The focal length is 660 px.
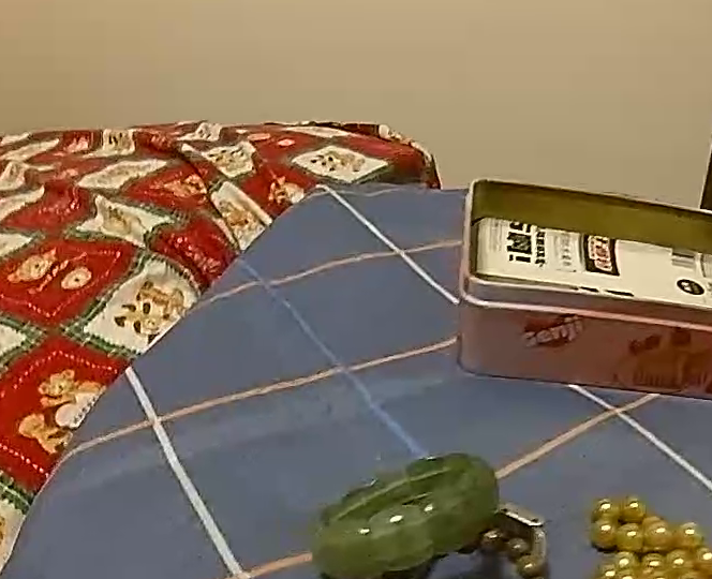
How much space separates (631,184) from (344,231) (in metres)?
1.241

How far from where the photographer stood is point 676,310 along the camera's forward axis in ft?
0.909

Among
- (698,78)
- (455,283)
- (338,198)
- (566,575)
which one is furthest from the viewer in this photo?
(698,78)

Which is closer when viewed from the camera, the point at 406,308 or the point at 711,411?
the point at 711,411

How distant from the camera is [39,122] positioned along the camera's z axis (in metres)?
1.914

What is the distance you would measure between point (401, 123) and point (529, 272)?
1.256 meters

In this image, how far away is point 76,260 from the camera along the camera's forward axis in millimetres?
423

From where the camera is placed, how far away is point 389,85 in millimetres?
1555

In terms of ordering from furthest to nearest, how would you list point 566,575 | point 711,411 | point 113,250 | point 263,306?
1. point 113,250
2. point 263,306
3. point 711,411
4. point 566,575

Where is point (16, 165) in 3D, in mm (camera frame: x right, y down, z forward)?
(-394, -166, 703)

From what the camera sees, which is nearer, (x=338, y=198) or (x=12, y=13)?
(x=338, y=198)

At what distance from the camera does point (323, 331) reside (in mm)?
331

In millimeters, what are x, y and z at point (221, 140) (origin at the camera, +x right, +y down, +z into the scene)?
(-137, -158, 668)

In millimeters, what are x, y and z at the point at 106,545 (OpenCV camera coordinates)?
(-87, 84, 203)

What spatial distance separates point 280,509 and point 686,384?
20.3 cm

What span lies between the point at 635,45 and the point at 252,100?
945 millimetres

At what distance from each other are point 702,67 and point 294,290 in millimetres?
1319

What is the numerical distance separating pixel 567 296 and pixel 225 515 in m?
0.174

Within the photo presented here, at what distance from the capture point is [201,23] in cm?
161.8

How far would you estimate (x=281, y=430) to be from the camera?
26.4cm

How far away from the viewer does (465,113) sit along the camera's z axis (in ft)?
5.009

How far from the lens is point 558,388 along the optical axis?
297 mm
